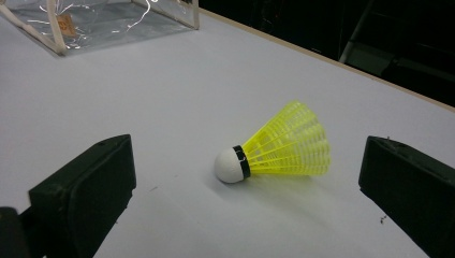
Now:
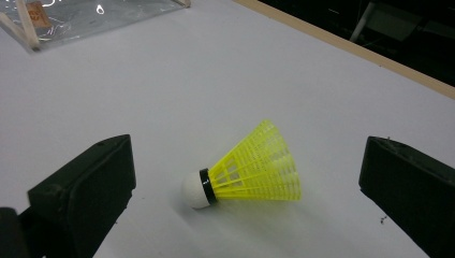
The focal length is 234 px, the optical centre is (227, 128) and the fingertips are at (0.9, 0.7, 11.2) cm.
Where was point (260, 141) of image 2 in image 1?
[289, 116]
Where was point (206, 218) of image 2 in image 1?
[237, 193]
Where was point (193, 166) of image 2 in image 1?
[221, 147]
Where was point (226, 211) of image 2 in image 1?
[256, 187]
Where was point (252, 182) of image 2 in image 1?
[285, 151]
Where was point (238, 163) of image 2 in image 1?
[271, 136]
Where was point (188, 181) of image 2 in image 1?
[224, 153]
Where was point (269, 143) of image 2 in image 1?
[298, 116]
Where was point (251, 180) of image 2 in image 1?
[284, 149]
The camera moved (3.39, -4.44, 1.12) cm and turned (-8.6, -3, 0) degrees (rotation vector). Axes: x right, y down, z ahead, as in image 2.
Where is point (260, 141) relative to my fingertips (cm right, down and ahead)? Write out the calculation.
In image 1: (289, 116)
Lens distortion: small
Corrected for the turn = (289, 116) rotated by (8.6, 3, 0) degrees = (304, 80)
Shift in y = 80 − 141 = -61 px
Pixels from centre = 80 − 128 = -48 px
Depth = (focal length × move down − pixels from centre × move ahead) ÷ shift = (234 × (-4.44) − (-48) × 1.12) ÷ (-61) = (-1038.96 − (-53.76)) ÷ (-61) = -985.2 ÷ (-61) = 16.2 cm
Right of the camera = (x − centre x) × depth ÷ focal length = (260 − 227) × 16.2 ÷ 234 = 2.3 cm
Down from the camera = (y − centre y) × depth ÷ focal length = (141 − 128) × 16.2 ÷ 234 = 0.9 cm
From the fingertips = (right, down, depth) − fingertips = (2.3, 0.9, 16.2) − (0.9, 0.7, 11.2) = (1.4, 0.2, 5.0) cm
Is that point where the fingertips would close? no
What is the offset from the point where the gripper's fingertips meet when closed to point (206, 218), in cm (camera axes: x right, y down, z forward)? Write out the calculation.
In image 1: (237, 193)
Lens distortion: small
Corrected for the turn = (237, 193) rotated by (8.6, 3, 0) degrees = (249, 157)
Shift in y = 157 − 218 = -61 px
Pixels from centre = 157 − 128 = 29 px
Depth = (focal length × move down − pixels from centre × move ahead) ÷ shift = (234 × (-4.44) − 29 × 1.12) ÷ (-61) = (-1038.96 − 32.48) ÷ (-61) = -1071.44 ÷ (-61) = 17.6 cm
Right of the camera = (x − centre x) × depth ÷ focal length = (206 − 227) × 17.6 ÷ 234 = -1.6 cm
Down from the camera = (y − centre y) × depth ÷ focal length = (218 − 128) × 17.6 ÷ 234 = 6.8 cm
From the fingertips = (right, down, depth) − fingertips = (-1.6, 6.8, 17.6) − (0.9, 0.7, 11.2) = (-2.5, 6.1, 6.4) cm
Is that point where the fingertips would close? no
